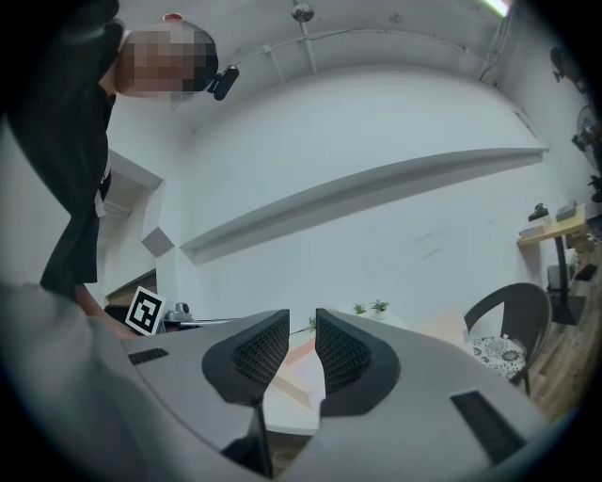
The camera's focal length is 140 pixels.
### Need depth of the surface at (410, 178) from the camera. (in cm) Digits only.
75.5

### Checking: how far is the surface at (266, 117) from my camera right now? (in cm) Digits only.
100.9

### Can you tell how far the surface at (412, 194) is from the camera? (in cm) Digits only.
73.3

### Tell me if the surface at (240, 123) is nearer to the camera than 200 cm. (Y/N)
Y.

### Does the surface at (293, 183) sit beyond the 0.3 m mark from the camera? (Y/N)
Y.

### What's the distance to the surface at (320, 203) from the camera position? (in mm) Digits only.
866

